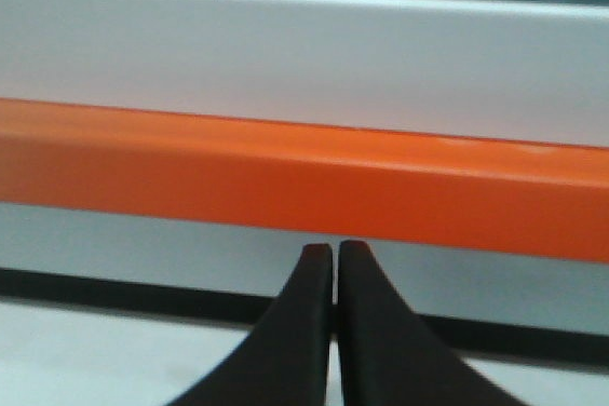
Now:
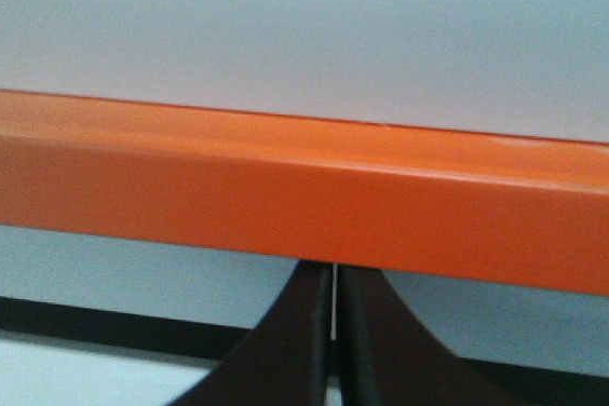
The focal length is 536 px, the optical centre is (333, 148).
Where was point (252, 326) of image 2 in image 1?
[254, 290]
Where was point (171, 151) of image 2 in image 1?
[197, 149]
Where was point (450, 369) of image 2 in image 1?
on the gripper
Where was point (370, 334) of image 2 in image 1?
on the gripper
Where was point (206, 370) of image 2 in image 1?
[217, 328]
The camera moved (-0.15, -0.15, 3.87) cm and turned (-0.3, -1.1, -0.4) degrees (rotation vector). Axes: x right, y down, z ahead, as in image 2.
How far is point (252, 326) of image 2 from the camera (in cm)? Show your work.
Match in image 1: (254, 290)
Lens distortion: small
With the camera's turn undone = (254, 290) rotated by (0.3, 1.1, 0.4) degrees = (264, 286)
Disparity in y = 286 − 326 = -40 px
Pixels from centre = 286 − 148 = 138 px
Depth = (focal length × move down − pixels from centre × move ahead) / disparity = (536 × (-0.15) − 138 × 3.87) / (-40) = (-80.4 − 534.06) / (-40) = -614.46 / (-40) = 15.4 cm
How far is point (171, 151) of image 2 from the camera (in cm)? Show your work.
Match in image 1: (197, 149)
Lens distortion: small
With the camera's turn undone = (197, 149) rotated by (0.3, 1.1, 0.4) degrees = (208, 145)
Disparity in x = 208 − 171 = 37 px
Pixels from centre = 208 − 333 = -125 px
Depth = (focal length × move right − pixels from centre × move ahead) / disparity = (536 × (-0.15) − (-125) × 3.87) / 37 = (-80.4 − (-483.75)) / 37 = 403.35 / 37 = 10.9 cm
